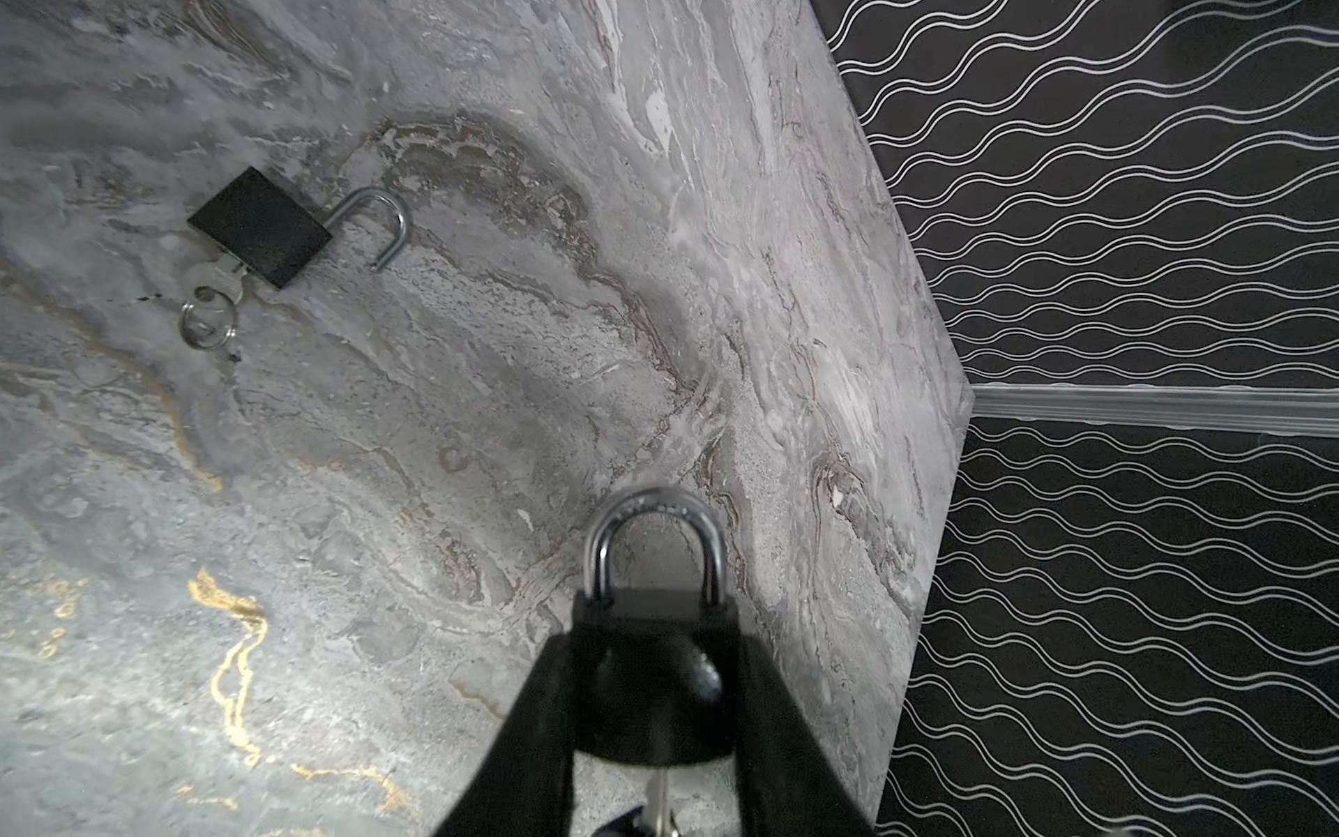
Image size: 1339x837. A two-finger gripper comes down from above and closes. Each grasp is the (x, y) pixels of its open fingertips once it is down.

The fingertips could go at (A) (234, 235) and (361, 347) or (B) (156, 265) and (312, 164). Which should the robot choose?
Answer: B

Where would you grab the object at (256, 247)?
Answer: [[186, 169], [333, 287]]

